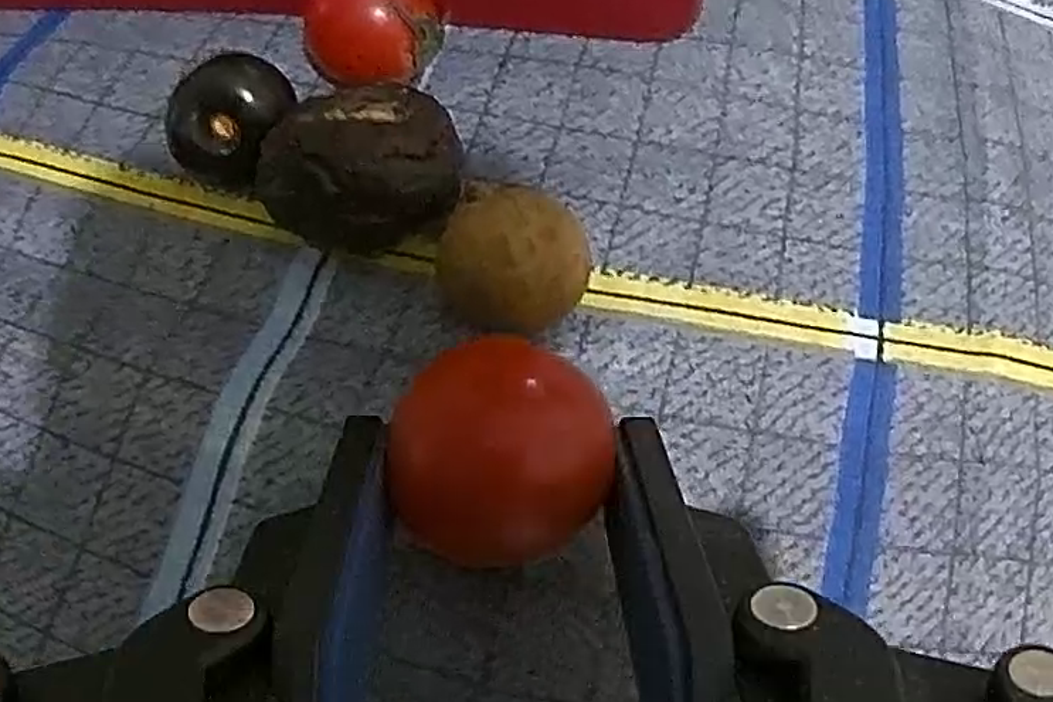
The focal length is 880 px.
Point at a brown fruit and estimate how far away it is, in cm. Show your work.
Pixel: (513, 247)
Edge pixels: (437, 250), (589, 269)
Size in pixels = √((589 − 437)² + (269 − 250)²) = 153 px
Physical size ≈ 2.5 cm
Distance from the camera = focal length × physical size / size in pixels = 880 × 2.5 / 153 = 14.4 cm
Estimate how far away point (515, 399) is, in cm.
10.9
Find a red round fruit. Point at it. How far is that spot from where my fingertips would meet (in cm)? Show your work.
Where the fingertips would meet: at (503, 462), depth ≈ 12.9 cm
Red round fruit: at (498, 451), depth ≈ 10.5 cm
Forward = object depth − fingertip depth = 10.5 − 12.9 = -2.4 cm
Right of the fingertips ≈ -0.1 cm
Down from the fingertips ≈ -0.8 cm
Straight-line distance = √(forward² + right² + down²) = √((-2.4)² + (-0.1)² + (-0.8)²) = 2.5 cm
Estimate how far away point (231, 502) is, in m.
0.14
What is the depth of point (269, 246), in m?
0.17
